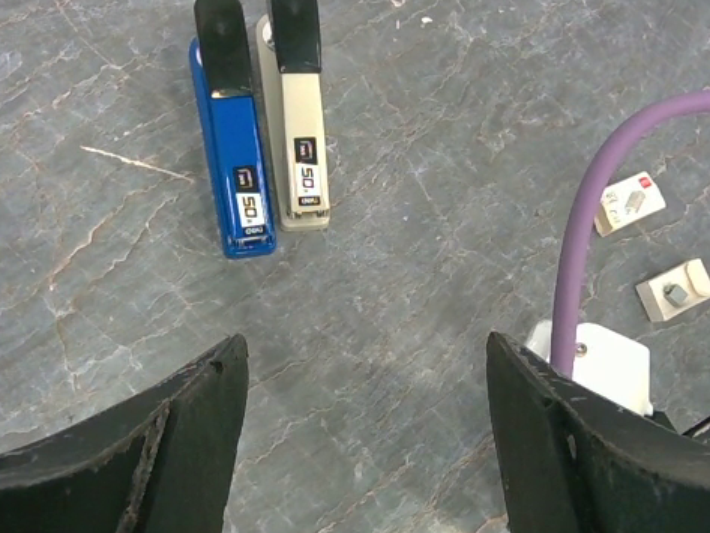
camera to the blue stapler @ <233, 138> distance pls
[1] 59.8 centimeters
[2] 33.7 centimeters
-> 2
What is the Euclidean distance between the small white block @ <676, 290> and the beige stapler @ <300, 107>?
[1] 29.9 centimeters
[2] 17.8 centimeters
-> 1
Between the beige stapler @ <300, 107> and the small white block @ <676, 290>, what's closest to the camera?
[1] the beige stapler
[2] the small white block
-> 1
For this image, determine the depth of pixel <161, 113>.
[1] 26.5 centimeters
[2] 37.7 centimeters
[3] 53.7 centimeters
-> 2
